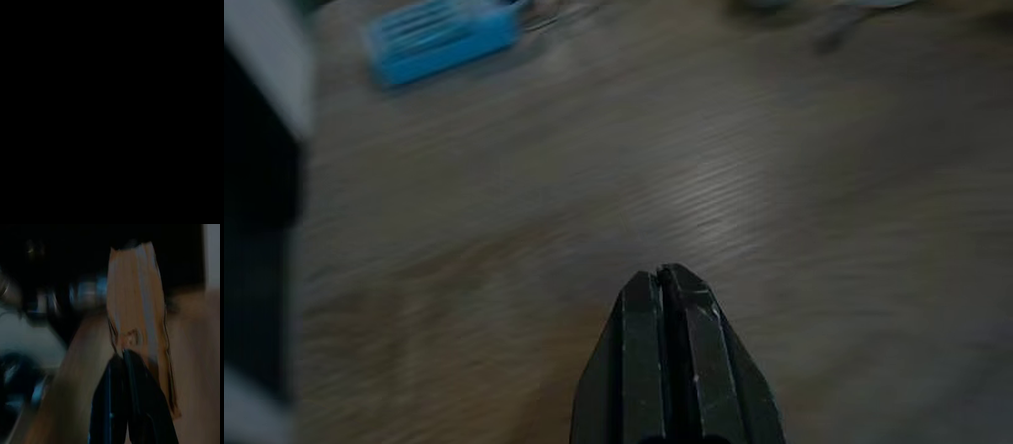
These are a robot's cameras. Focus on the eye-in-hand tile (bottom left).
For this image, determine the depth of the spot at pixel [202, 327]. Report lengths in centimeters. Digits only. 33.1
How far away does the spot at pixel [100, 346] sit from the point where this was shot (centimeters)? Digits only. 39.9
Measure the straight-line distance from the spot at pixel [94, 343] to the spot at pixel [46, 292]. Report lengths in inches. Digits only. 6.5
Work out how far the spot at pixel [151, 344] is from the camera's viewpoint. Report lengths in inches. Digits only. 4.7
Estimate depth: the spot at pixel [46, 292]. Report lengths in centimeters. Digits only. 43.5
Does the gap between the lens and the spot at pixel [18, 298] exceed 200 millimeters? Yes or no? yes
